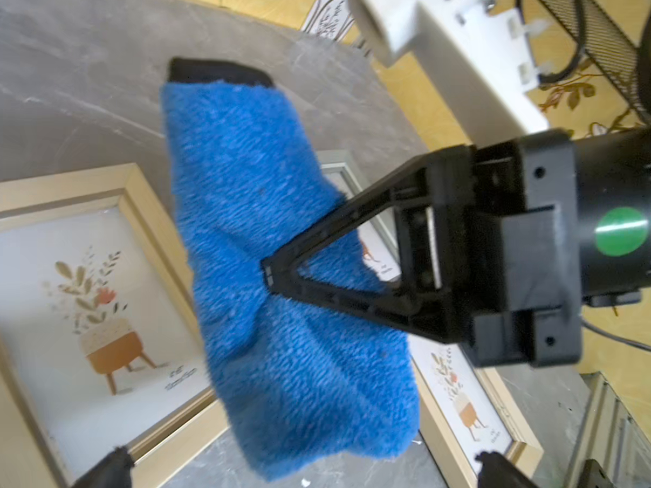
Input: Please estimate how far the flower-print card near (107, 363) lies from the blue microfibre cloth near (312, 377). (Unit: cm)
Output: 14.8 cm
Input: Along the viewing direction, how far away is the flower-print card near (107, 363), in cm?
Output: 22.1 cm
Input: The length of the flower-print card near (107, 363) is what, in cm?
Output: 14.3 cm
